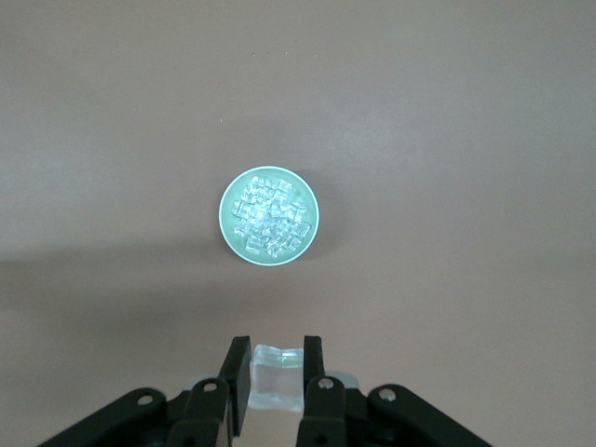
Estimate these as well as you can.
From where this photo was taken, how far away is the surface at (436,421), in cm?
10cm.

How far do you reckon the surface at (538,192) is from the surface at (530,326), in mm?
207mm.

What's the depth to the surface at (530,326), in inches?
22in.

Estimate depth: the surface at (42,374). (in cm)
57cm.

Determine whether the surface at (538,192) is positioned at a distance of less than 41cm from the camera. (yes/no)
No.

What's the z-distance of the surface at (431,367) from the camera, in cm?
56cm.

